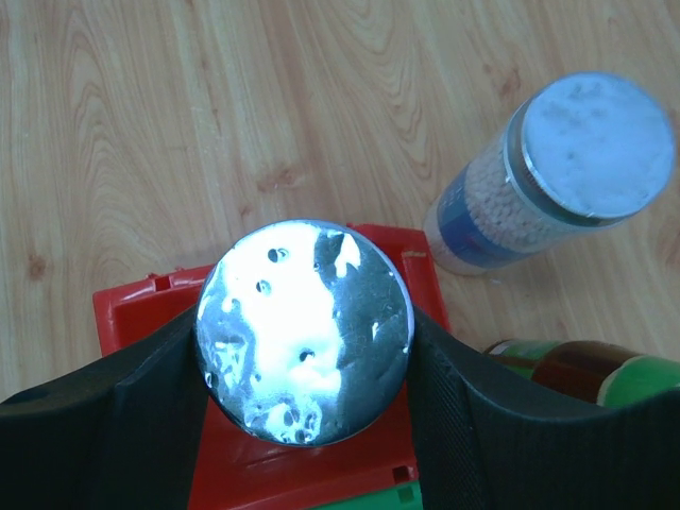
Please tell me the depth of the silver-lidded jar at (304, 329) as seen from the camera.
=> Close to 11.2 centimetres.
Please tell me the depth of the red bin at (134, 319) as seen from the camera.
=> Close to 21.9 centimetres.
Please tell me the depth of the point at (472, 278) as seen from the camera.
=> Close to 30.6 centimetres.
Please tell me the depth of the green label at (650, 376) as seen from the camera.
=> Close to 15.8 centimetres.
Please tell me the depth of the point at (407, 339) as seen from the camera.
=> Close to 11.3 centimetres.
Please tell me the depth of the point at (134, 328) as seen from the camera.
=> Close to 22.0 centimetres.
